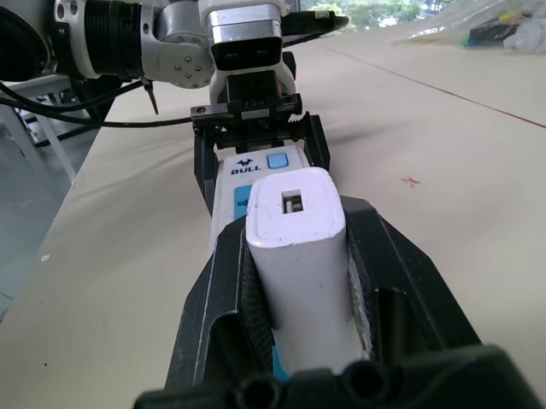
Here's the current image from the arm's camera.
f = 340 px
How far off is the white charger located at <296, 247> from point <219, 246>?
The distance from point <219, 246> to the white charger located at <296, 247> is 20 mm.
Is the distance from the camera to point <448, 290> greater than the distance to point <337, 340>? Return a boolean.
False
The white charger located at <296, 247> is how far from the camera?
Judging by eye, the white charger located at <296, 247> is 70 mm from the camera.
What's the depth of point <273, 206> in this frame?
Relative to the camera, point <273, 206> sits at a depth of 82 mm.
Check which of point <219, 246> and point <135, 43> is farther from the camera.
Between point <219, 246> and point <135, 43>, the one lying at greater depth is point <135, 43>.
What's the depth of point <436, 20> in this frame?
Point <436, 20> is at a depth of 564 mm.
I'd like the distance from the camera to point <326, 234>.
Looking through the camera, point <326, 234> is about 71 mm away.
